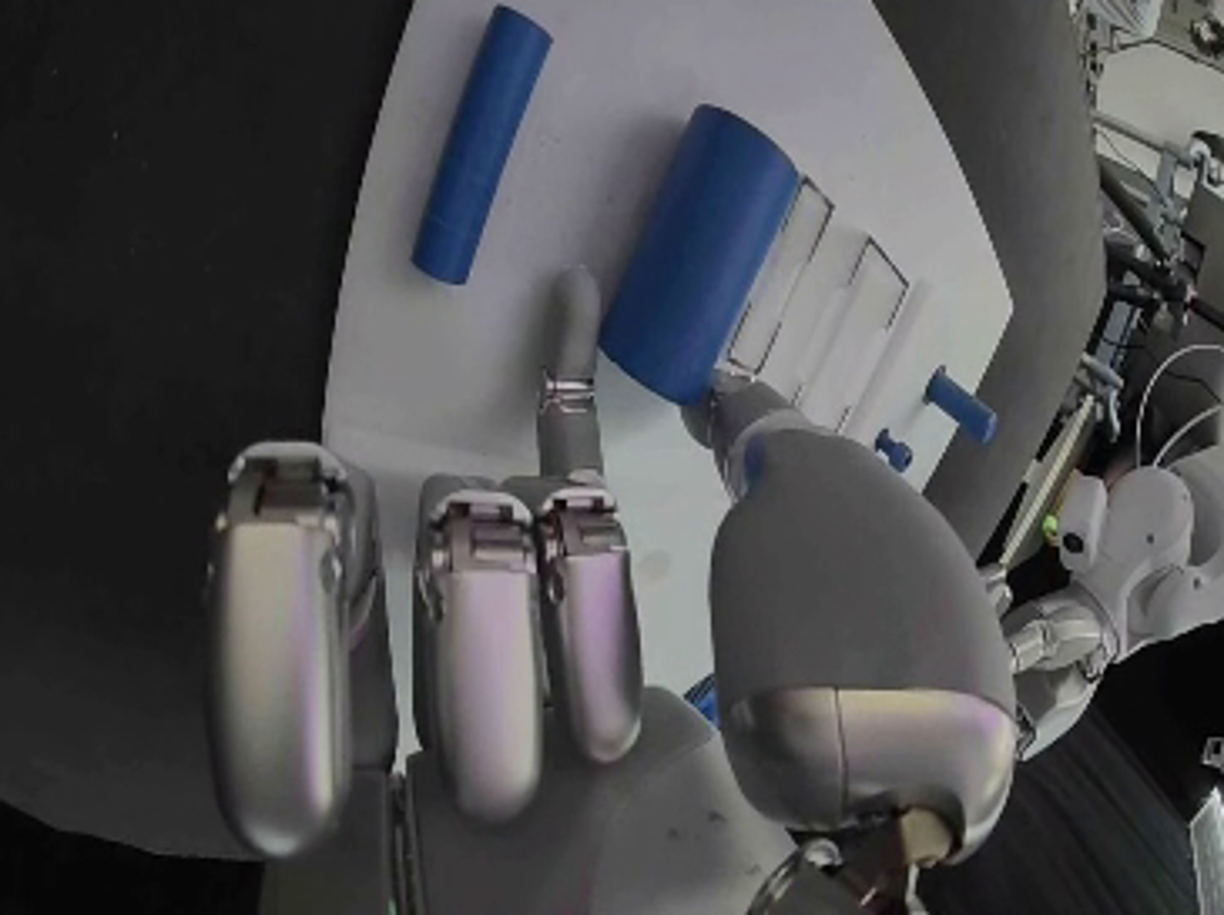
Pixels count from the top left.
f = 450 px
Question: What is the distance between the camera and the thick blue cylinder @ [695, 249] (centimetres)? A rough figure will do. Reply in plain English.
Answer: The camera sees the thick blue cylinder @ [695, 249] at a depth of 11 centimetres.

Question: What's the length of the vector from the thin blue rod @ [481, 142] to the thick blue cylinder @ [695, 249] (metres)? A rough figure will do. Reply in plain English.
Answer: In the real scene, the thin blue rod @ [481, 142] and the thick blue cylinder @ [695, 249] are separated by 0.05 metres, point to point.

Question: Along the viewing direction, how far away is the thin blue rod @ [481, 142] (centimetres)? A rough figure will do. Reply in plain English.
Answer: Seen from the camera, the thin blue rod @ [481, 142] lies at a depth of 9 centimetres.

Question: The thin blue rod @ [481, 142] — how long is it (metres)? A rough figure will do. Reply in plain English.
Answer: The longest side of the thin blue rod @ [481, 142] is approximately 0.05 metres.

